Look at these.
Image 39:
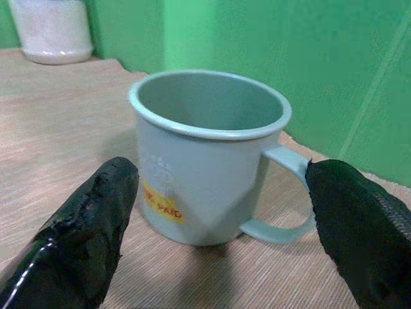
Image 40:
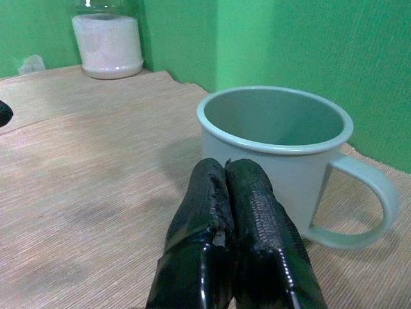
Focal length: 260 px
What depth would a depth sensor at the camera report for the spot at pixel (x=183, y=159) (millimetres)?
243 mm
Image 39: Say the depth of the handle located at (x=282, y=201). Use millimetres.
182 mm
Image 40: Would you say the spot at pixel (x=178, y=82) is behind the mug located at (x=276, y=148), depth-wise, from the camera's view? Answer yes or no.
yes
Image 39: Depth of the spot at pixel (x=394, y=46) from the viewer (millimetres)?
176 mm
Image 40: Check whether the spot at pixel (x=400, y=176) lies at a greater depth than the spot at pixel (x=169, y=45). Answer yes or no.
no
